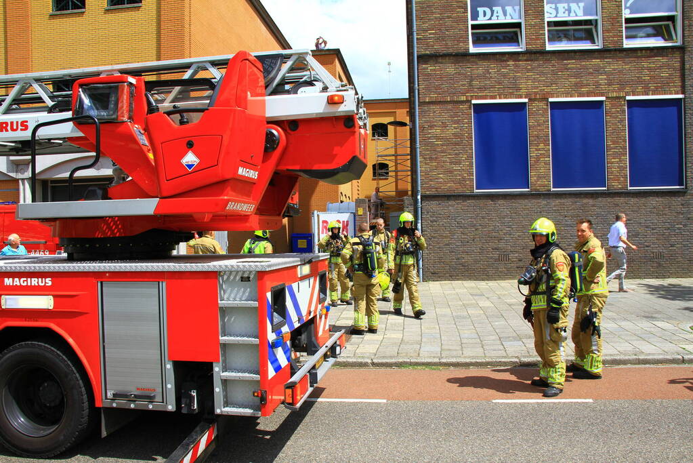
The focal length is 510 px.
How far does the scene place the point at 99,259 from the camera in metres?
4.47

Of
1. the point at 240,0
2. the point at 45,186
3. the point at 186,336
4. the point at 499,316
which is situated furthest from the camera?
the point at 240,0

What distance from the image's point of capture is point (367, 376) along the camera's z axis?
255 inches

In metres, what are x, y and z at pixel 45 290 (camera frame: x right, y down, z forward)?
(-2.41, 0.47, 4.05)

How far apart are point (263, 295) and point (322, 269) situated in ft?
5.58

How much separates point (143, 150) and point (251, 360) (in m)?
1.95

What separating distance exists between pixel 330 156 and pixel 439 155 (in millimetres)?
10536

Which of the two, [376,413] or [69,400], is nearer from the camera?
[69,400]

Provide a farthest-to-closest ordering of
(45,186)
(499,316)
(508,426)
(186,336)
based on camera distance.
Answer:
(45,186)
(499,316)
(508,426)
(186,336)

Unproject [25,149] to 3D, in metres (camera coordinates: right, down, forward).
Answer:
(-3.19, -0.81, 5.03)

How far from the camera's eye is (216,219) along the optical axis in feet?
14.7

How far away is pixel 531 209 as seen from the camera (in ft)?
46.7

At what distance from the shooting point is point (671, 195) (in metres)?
14.1

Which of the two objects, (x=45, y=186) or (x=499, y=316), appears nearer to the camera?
(x=499, y=316)

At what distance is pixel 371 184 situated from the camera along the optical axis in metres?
34.2

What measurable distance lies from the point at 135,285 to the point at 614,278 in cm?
1401

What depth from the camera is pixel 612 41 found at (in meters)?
14.1

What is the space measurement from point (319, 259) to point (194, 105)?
6.31 feet

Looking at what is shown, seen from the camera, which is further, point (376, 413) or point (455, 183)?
point (455, 183)

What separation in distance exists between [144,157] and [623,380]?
230 inches

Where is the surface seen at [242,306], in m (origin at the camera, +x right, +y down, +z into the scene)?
(-0.76, 0.55, 3.71)

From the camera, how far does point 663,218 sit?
14.1 metres

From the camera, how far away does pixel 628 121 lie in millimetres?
14203
